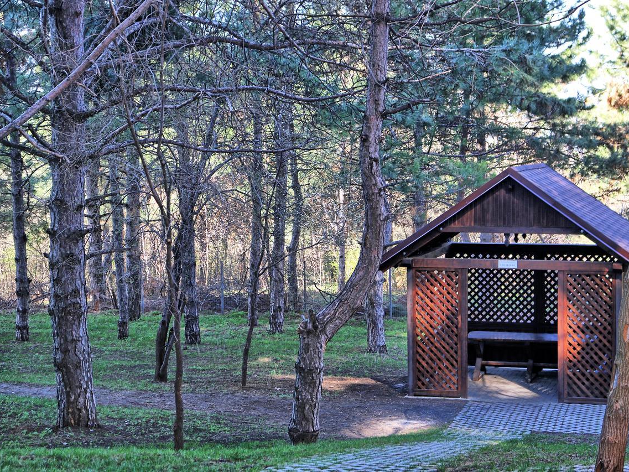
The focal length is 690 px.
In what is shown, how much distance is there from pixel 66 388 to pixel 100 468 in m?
2.93

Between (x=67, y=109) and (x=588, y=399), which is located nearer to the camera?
(x=67, y=109)

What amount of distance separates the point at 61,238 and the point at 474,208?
6645mm

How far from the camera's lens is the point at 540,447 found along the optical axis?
7.23m

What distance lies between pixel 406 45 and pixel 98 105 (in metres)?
4.22

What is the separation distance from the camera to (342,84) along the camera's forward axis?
10.3 m

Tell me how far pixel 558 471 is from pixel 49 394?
27.5 ft

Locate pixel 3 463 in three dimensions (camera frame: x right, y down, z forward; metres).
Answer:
(-2.56, 1.87, 5.66)

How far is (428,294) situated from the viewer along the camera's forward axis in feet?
39.9

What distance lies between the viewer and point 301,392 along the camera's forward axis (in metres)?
8.02

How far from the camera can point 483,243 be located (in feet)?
49.6

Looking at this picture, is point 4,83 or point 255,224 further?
point 255,224

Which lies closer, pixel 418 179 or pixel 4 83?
pixel 4 83

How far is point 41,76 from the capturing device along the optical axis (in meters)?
10.2

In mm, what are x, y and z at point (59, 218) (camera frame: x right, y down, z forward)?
(-3080, -207, 8333)

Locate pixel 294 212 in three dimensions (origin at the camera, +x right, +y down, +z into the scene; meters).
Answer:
(-0.47, -0.55, 15.88)

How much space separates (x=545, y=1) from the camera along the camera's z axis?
13868mm

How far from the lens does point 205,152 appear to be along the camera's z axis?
9.43 meters

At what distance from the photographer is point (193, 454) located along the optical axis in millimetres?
6457

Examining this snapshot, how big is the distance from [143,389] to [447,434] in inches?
218

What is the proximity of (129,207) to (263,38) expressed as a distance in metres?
3.42

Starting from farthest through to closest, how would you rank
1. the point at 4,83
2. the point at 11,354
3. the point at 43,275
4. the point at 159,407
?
the point at 43,275 → the point at 11,354 → the point at 159,407 → the point at 4,83

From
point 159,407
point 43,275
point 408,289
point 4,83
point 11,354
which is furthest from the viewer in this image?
point 43,275
